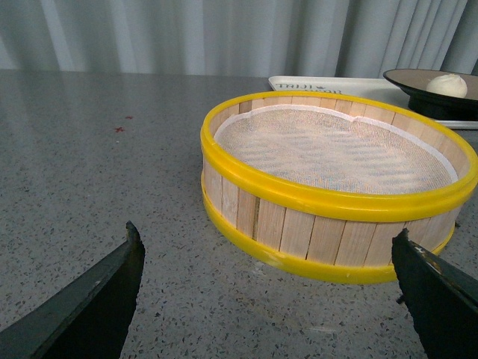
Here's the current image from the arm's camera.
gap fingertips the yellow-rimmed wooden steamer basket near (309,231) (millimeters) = 87
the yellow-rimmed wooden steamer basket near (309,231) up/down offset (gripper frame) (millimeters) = 46 down
